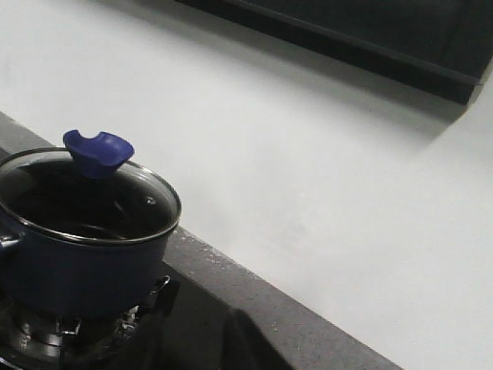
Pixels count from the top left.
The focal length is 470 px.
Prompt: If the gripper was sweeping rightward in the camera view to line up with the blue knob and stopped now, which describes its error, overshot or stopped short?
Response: Overshot.

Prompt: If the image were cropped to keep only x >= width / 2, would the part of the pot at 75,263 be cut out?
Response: Yes.

